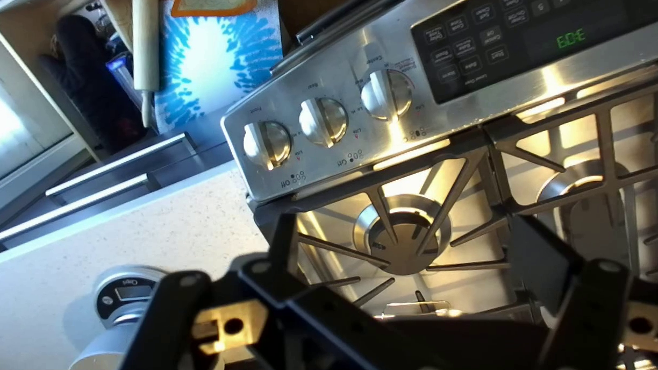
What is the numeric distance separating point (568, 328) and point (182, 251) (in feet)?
1.751

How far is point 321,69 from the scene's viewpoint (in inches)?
16.21

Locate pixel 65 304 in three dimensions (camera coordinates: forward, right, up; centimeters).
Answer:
(61.4, -41.0, -18.6)

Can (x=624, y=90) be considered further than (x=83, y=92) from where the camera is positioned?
No

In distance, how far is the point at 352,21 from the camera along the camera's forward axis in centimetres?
40.3

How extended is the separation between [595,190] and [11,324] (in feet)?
2.855

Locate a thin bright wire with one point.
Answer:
(419, 303)

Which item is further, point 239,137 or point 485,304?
point 485,304

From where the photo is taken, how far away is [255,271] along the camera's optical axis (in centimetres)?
11.3

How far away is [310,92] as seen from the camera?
423 mm

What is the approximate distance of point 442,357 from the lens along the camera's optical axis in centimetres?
8.2

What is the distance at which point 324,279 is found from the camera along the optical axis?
0.565 metres

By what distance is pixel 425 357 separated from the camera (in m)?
0.074

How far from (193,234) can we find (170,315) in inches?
18.21

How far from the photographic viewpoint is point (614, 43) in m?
0.377

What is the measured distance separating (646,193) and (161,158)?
699 mm

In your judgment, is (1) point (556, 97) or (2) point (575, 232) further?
(2) point (575, 232)

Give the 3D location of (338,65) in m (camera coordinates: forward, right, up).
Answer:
(0.409, 0.010, 0.124)
